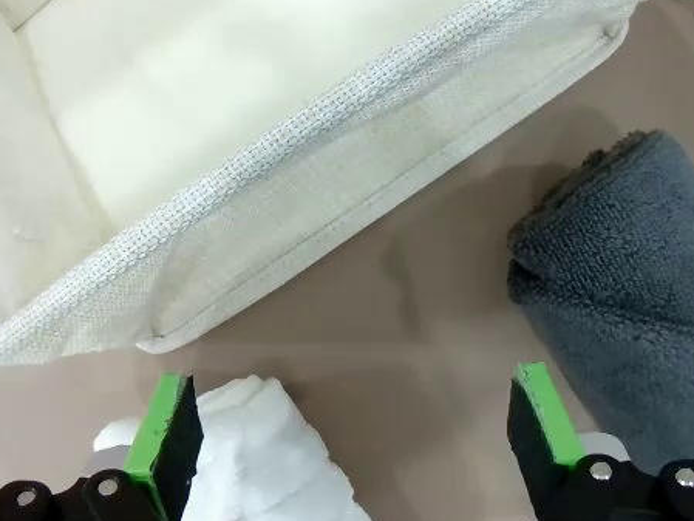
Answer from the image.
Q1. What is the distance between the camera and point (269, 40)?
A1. 0.252 m or so.

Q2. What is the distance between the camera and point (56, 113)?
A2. 0.264 m or so.

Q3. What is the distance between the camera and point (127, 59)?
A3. 0.261 m or so.

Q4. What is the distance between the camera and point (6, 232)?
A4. 0.175 m or so.

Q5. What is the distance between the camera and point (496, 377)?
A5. 0.235 m or so.

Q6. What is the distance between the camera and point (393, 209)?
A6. 0.244 m or so.

